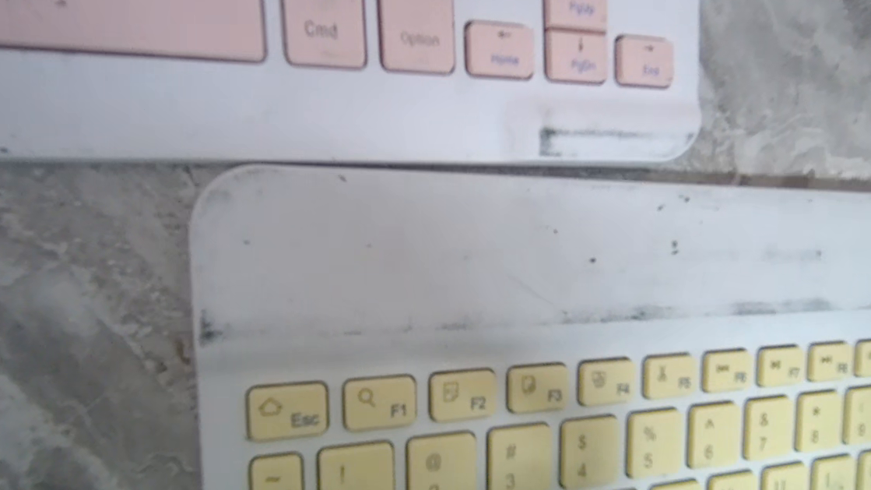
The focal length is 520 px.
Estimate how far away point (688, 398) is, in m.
0.11
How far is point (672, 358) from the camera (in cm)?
11.3
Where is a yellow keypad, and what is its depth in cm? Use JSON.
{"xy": [460, 391], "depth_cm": 9.9}
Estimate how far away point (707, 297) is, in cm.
11.5
